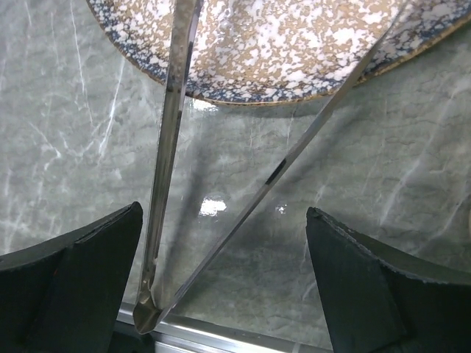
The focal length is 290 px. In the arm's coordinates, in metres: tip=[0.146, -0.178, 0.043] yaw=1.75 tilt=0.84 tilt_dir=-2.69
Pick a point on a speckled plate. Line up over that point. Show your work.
Speckled plate: at (263, 51)
Where the gripper would land: (243, 201)
Gap right in the image ≈ 0.014 m
Gap up in the image ≈ 0.089 m
Image right, in the arm's axes = (cos(yaw), sin(yaw)) = (cos(1.75), sin(1.75)) = (-0.178, 0.984)
Image up, in the arm's axes = (-sin(yaw), cos(yaw)) = (-0.984, -0.178)
Move = gap right · image right + gap up · image up = 0.014 · (-0.178, 0.984) + 0.089 · (-0.984, -0.178) = (-0.090, -0.002) m
Goal = tip + move = (0.146, -0.178) + (-0.090, -0.002) = (0.056, -0.180) m
Length of the move = √((-0.090)² + (-0.002)²) = 0.090 m
Lined up before moving (within 0.02 m)? 0.090 ≥ 0.02, so no
